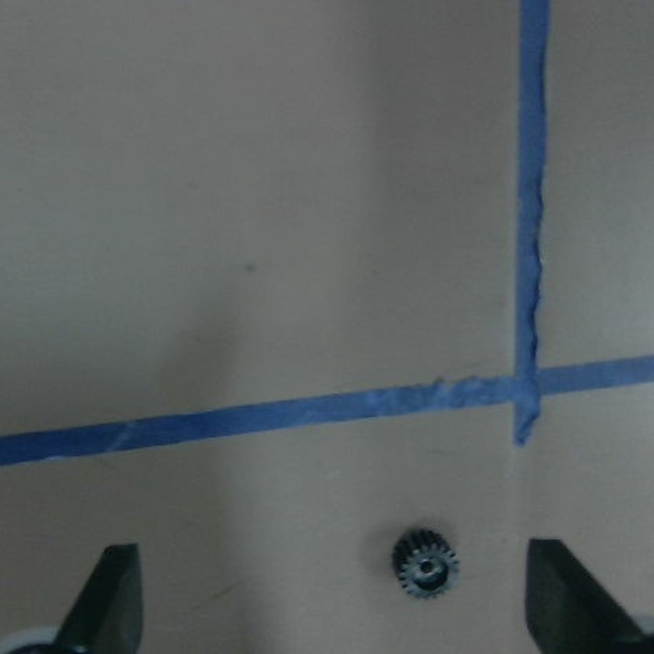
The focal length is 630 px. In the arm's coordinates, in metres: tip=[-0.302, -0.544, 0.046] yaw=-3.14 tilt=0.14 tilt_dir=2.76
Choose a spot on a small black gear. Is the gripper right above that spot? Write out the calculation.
Small black gear: pixel (423, 557)
Where the gripper would land: (296, 470)
Error right in the image ≈ 0.044 m
Error up in the image ≈ -0.032 m
Image right, in the arm's axes = (cos(yaw), sin(yaw)) = (cos(-3.14), sin(-3.14)) = (-1.000, -0.002)
Image up, in the arm's axes = (-sin(yaw), cos(yaw)) = (0.002, -1.000)
Move = error right × image right + error up × image up = 0.044 × (-1.000, -0.002) + (-0.032) × (0.002, -1.000) = (-0.044, 0.032) m
Goal = tip + move = (-0.302, -0.544) + (-0.044, 0.032) = (-0.346, -0.512) m
Distance to move = √((-0.044)² + 0.032²) = 0.054 m
Lined up (within 0.02 m)? 0.054 ≥ 0.02, so no
